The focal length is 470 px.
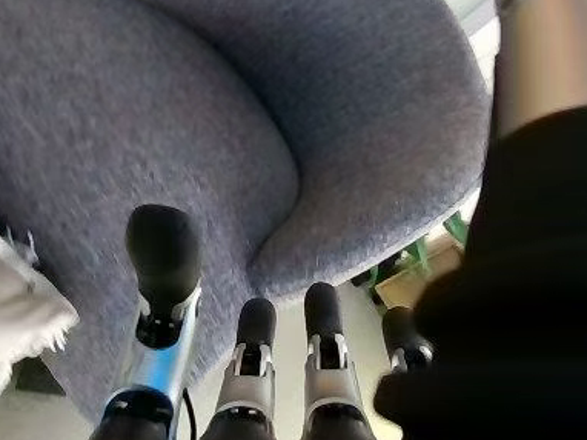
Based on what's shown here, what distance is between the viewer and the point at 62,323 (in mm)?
428

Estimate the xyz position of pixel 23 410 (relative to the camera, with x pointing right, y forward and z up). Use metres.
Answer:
(-0.385, 0.691, -0.271)

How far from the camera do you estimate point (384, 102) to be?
0.844 metres

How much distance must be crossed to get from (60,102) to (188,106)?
0.691 ft

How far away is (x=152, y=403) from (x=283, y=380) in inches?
43.81

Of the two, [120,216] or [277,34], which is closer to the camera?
[120,216]

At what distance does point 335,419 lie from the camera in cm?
10.6

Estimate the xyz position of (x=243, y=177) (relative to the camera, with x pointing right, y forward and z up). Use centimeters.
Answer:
(-7.3, 70.6, 6.4)

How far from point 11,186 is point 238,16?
572mm

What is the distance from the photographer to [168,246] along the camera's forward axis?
82mm

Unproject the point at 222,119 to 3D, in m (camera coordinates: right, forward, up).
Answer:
(-0.113, 0.748, 0.162)

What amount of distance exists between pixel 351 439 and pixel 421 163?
0.583 metres

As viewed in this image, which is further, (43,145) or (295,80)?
(295,80)

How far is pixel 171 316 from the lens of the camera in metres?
0.098

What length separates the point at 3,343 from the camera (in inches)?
16.03

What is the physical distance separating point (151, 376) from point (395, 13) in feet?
2.993

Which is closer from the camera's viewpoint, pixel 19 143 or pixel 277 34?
pixel 19 143

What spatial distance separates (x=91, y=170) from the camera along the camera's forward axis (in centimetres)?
48.8

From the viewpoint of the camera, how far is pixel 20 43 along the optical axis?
498mm

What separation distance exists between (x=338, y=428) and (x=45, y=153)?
0.458m

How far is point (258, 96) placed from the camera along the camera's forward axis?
3.125 feet
